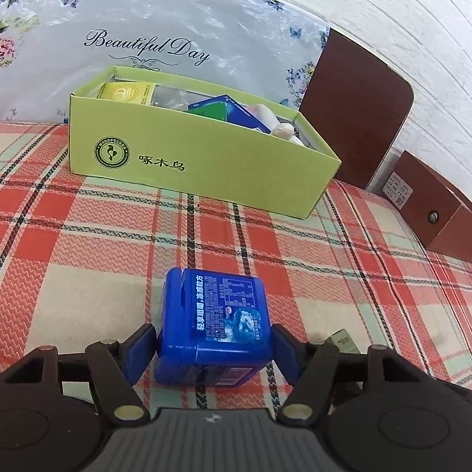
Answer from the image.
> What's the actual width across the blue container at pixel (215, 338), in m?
0.053 m.
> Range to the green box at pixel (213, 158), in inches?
10.4 in.
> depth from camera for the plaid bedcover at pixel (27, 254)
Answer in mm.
188 mm.
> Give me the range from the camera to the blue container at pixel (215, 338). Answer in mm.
131 mm.
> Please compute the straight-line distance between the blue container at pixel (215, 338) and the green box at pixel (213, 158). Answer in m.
0.189 m.
